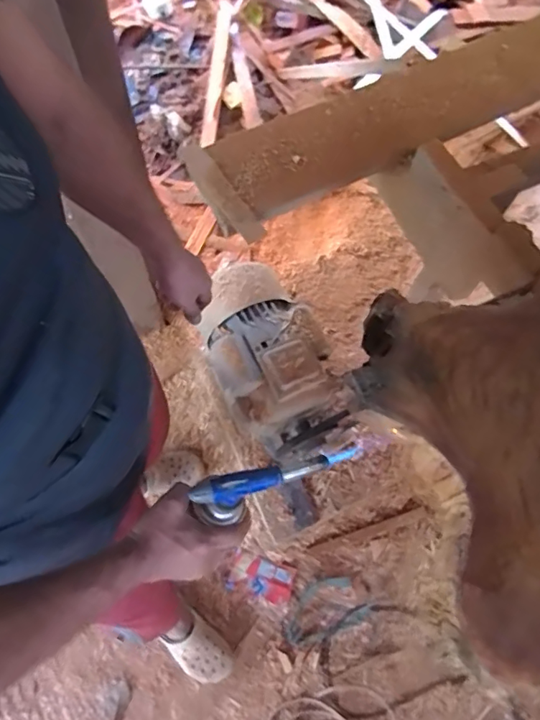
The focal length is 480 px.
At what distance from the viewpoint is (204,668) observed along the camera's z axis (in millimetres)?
1178

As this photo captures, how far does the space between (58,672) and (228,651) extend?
415mm

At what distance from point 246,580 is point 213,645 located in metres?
0.169

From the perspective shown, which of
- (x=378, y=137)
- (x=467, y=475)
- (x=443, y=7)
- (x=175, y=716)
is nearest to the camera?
(x=467, y=475)

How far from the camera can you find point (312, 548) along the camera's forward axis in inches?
51.78

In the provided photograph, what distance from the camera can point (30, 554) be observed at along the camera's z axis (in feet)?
1.769

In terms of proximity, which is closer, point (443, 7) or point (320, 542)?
point (320, 542)

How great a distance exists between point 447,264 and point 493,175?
19.7 cm

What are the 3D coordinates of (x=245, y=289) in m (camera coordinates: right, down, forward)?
(-0.062, -0.176, 1.204)

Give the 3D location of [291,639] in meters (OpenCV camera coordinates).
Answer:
(0.056, 0.718, 1.245)

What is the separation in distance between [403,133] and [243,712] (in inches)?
55.13

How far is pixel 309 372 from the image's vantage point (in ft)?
3.598

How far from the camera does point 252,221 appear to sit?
3.119 feet

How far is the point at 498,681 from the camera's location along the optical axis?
1.645 feet

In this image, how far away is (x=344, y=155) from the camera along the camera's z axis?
40.62 inches

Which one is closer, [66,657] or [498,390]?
[498,390]

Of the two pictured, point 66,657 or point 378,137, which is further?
point 66,657

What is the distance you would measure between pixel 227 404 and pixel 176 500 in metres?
0.816

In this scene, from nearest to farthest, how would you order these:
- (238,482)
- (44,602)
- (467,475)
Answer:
1. (44,602)
2. (238,482)
3. (467,475)

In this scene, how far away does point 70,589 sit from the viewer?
44.2 cm

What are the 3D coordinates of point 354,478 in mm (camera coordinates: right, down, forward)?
(225, 315, 1294)

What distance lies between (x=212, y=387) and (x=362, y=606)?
0.709m

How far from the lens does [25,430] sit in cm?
31.7
